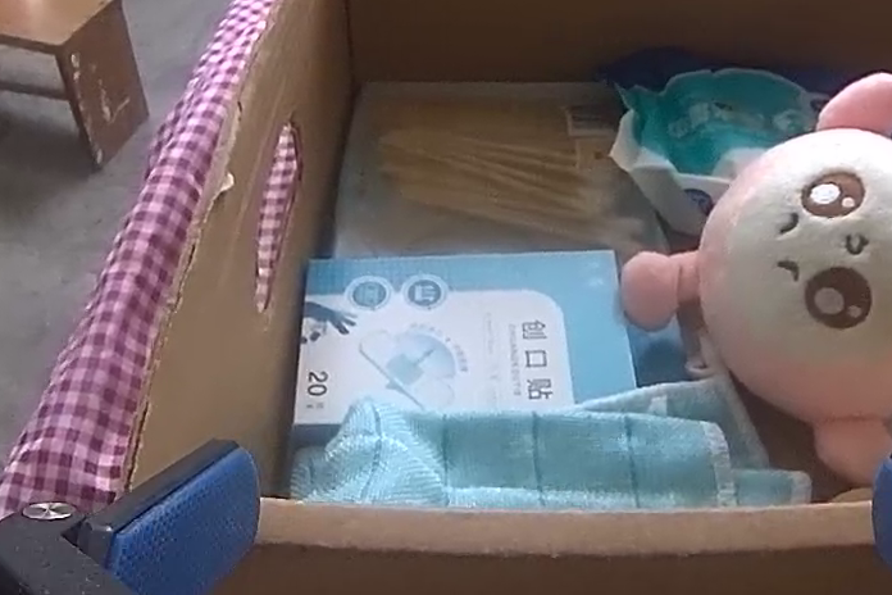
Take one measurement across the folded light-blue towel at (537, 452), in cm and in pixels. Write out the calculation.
Real size: about 12.8 cm
Edges: (293, 464), (731, 444)
Size in the image = sqrt((731 - 293)^2 + (464 - 444)^2) = 438 px
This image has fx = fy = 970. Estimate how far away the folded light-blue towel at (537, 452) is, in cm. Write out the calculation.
Distance = focal length * real size / size in the image = 970 * 12.8 / 438 = 28.3 cm
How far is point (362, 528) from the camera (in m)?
0.162
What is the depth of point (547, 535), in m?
0.164
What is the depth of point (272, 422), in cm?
26.2
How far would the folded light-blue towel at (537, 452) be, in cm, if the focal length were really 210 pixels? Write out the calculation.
Distance = focal length * real size / size in the image = 210 * 12.8 / 438 = 6.1 cm
